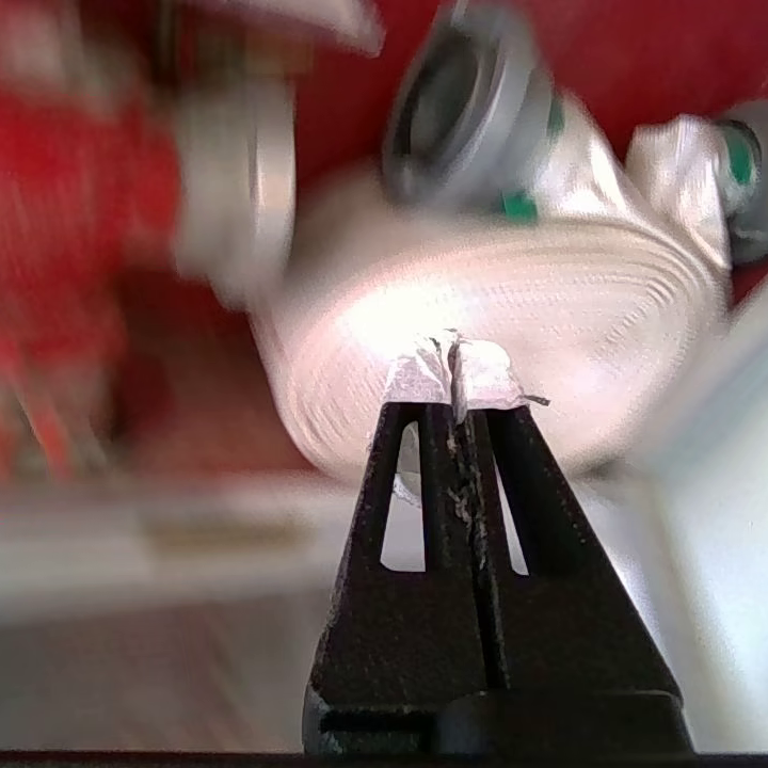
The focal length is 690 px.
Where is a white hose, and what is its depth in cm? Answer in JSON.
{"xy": [592, 294], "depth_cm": 38.8}
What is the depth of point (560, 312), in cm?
39.1
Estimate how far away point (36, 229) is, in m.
0.249
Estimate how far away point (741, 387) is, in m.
0.416
